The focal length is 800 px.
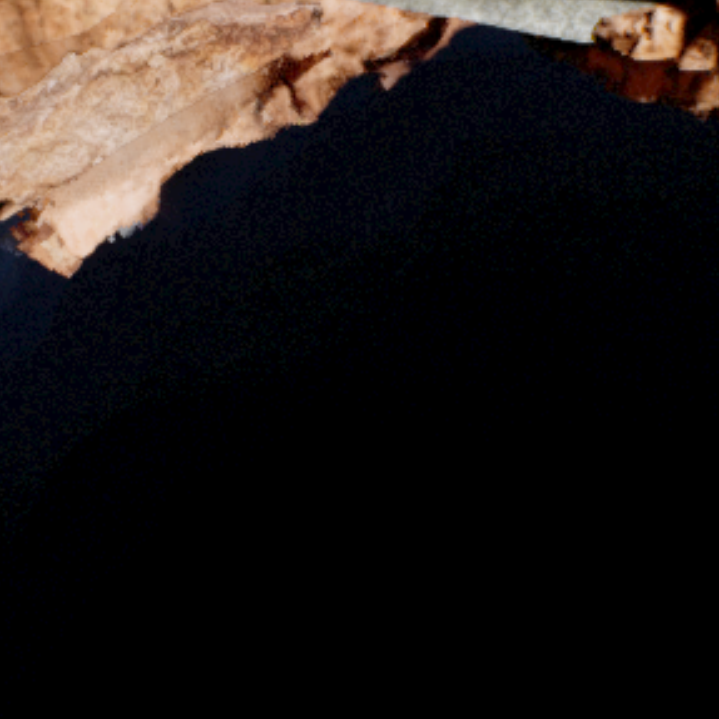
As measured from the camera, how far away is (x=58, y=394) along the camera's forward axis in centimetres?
1583

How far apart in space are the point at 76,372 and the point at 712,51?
1534 centimetres

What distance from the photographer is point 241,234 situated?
18102mm

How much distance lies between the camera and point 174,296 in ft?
56.2

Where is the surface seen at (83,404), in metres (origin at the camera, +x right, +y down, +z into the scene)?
(-5.44, 0.85, 15.47)

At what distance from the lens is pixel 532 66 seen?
20.0 m

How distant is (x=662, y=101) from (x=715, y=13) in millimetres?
2536

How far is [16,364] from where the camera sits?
660 inches

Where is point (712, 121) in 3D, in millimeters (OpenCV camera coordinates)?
(6986, -4933, 16936)

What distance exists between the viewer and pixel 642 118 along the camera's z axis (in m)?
17.5

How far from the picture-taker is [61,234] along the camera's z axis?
785 inches

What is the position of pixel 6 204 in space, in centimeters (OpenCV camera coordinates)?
(-1012, -440, 2130)

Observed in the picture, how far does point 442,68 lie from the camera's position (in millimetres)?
20985

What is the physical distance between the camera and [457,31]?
22.2m
